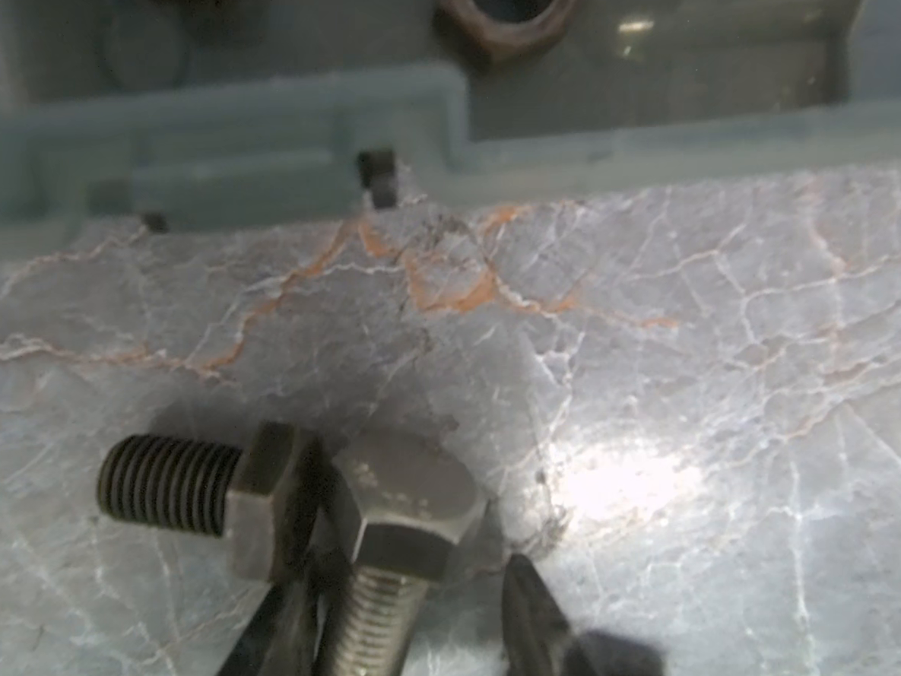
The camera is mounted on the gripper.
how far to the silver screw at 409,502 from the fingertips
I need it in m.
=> 0.03 meters
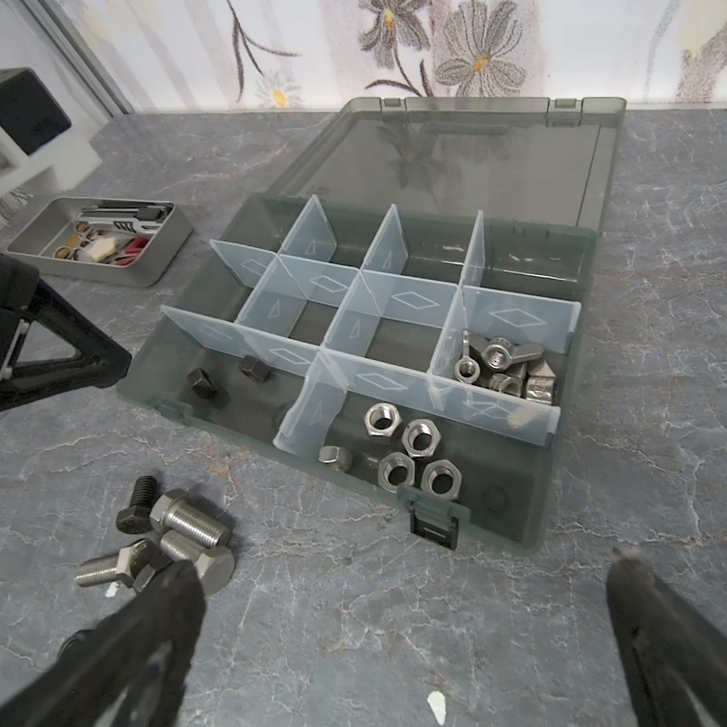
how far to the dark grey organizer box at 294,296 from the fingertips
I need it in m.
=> 0.28 meters
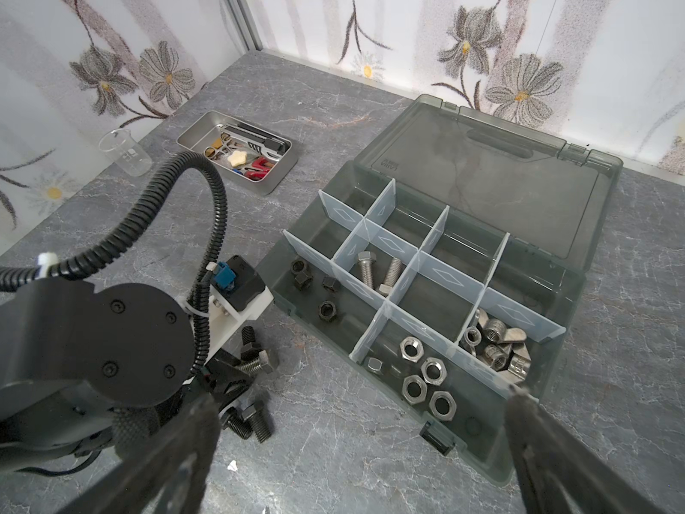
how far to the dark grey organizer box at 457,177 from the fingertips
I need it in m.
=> 0.38 meters
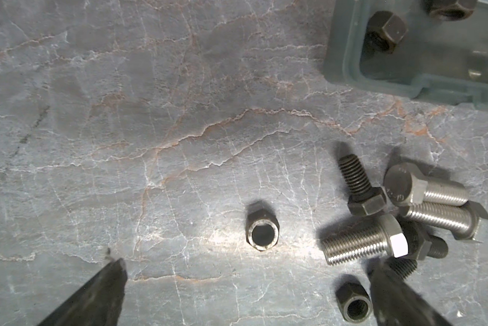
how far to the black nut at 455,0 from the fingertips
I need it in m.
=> 0.17 meters
